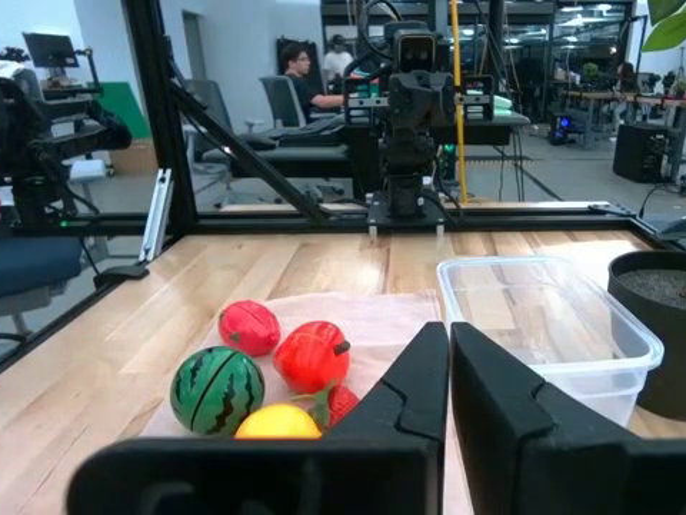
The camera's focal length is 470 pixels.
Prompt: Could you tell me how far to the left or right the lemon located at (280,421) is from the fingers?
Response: Left by 0.090 m.

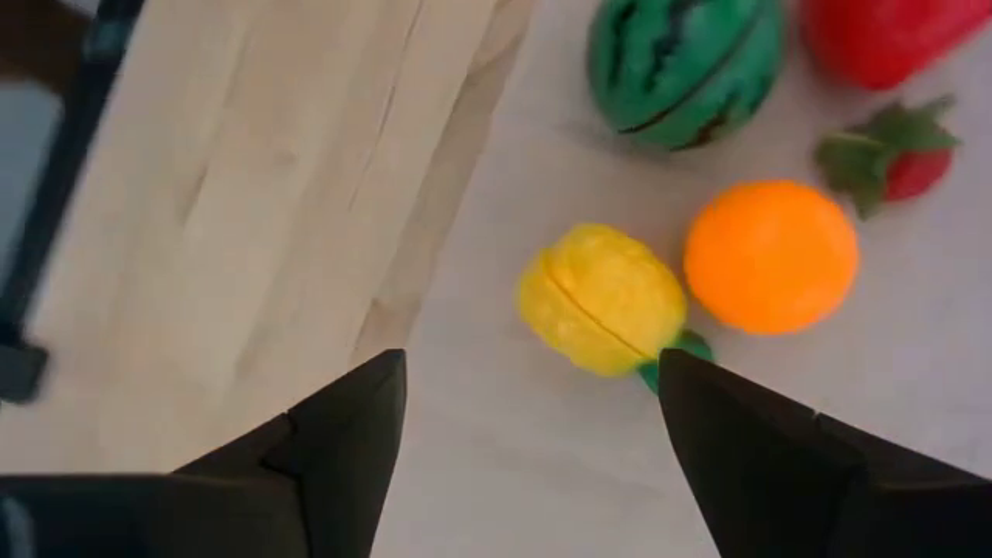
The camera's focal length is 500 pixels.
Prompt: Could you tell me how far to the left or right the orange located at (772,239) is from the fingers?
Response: Right by 0.077 m.

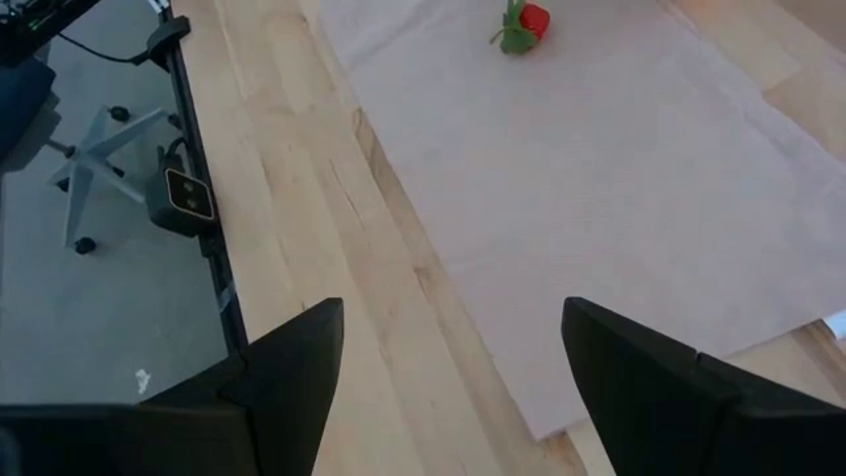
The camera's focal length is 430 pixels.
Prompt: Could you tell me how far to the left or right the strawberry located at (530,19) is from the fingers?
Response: Right by 0.070 m.

